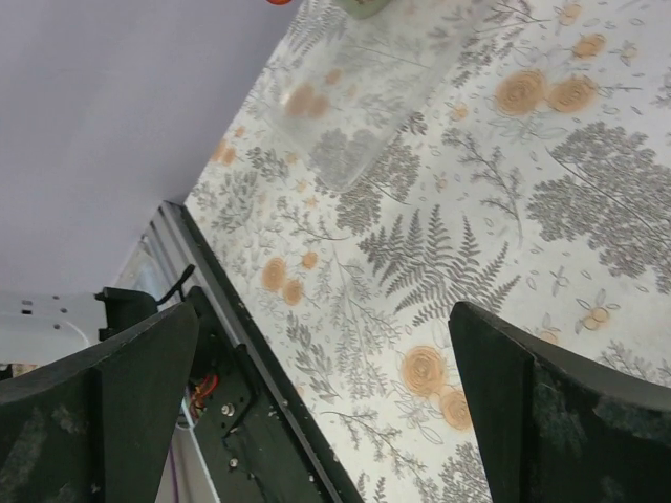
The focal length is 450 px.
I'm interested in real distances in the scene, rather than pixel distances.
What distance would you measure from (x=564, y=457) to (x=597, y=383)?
0.014 m

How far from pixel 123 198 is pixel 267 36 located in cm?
33.6

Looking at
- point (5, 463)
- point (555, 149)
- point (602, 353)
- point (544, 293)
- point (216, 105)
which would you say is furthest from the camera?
point (216, 105)

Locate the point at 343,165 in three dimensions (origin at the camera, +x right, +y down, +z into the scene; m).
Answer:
(0.008, -0.092, 0.483)

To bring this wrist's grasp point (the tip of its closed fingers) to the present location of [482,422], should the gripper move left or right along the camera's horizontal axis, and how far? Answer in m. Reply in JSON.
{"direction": "right", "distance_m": 0.044}

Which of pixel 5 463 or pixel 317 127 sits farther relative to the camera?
pixel 317 127

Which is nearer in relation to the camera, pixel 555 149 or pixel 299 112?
pixel 555 149

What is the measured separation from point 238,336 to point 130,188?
1.129ft

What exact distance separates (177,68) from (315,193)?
0.307m

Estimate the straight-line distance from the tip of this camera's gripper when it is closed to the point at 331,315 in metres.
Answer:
0.295

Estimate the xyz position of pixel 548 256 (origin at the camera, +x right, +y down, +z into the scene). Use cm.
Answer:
(15.1, 0.3, 32.4)

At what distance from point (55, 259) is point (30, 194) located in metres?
0.122

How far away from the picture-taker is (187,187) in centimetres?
74.5

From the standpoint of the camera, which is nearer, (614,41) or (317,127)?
(614,41)

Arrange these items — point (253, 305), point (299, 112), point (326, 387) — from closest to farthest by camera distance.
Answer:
point (326, 387) → point (253, 305) → point (299, 112)

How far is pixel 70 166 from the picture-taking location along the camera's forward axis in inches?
25.44

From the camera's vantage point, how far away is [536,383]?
0.091 metres

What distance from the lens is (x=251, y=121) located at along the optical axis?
24.65 inches

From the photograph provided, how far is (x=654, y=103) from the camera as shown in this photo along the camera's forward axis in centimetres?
30.4

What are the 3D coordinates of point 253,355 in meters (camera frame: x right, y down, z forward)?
(-0.093, 0.117, 0.505)

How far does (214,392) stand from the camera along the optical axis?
1.699 feet

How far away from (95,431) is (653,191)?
13.06 inches

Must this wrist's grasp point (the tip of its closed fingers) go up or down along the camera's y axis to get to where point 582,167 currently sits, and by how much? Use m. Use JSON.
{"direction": "up", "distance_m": 0.080}

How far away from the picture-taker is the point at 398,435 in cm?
36.4

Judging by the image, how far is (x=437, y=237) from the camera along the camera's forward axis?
38.7 cm

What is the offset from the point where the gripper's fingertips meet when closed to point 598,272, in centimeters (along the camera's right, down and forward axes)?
(17.7, -0.6, 15.2)

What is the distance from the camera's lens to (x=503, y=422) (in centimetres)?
10.8
